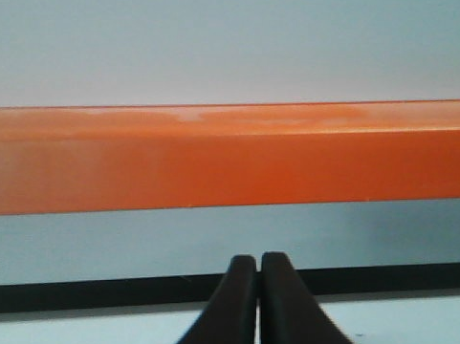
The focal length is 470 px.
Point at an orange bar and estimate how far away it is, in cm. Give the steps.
Location: (270, 155)
Edge pixels: (268, 105), (270, 203)
Span in pixels = √((270 − 268)² + (203 − 105)²) = 98 px
True span ≈ 2.8 cm
Distance from the camera = focal length × true span ÷ span in pixels = 470 × 2.8 ÷ 98 = 13.4 cm
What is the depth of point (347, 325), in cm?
16.9
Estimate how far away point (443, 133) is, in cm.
13.1
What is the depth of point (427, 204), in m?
0.180
